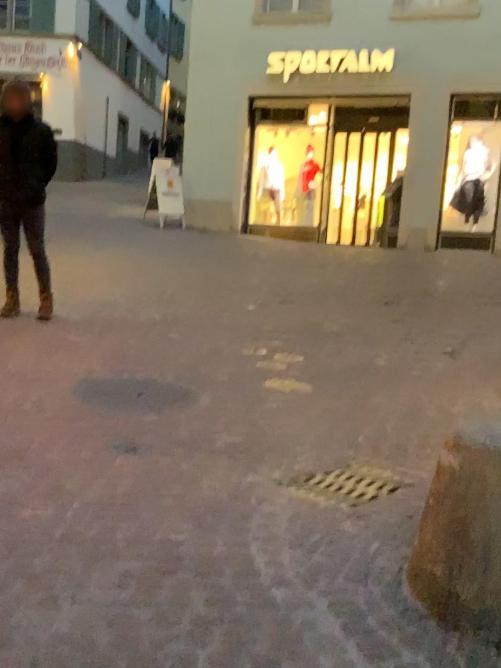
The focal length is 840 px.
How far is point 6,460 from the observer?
335 centimetres

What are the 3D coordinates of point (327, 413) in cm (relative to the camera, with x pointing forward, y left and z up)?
(448, -41, -42)

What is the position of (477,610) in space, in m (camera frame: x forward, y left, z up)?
(2.26, -0.61, -0.74)

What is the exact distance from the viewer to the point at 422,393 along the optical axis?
497 centimetres

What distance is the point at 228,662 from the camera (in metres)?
2.07

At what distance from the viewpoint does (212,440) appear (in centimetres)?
389

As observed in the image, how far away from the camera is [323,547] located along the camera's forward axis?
2.81m

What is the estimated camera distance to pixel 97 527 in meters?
2.77

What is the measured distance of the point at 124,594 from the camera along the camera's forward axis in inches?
92.4

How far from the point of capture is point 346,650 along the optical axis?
7.15 ft

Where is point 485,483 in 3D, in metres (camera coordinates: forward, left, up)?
(2.28, -0.63, -0.40)

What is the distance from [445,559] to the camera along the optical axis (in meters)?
2.30
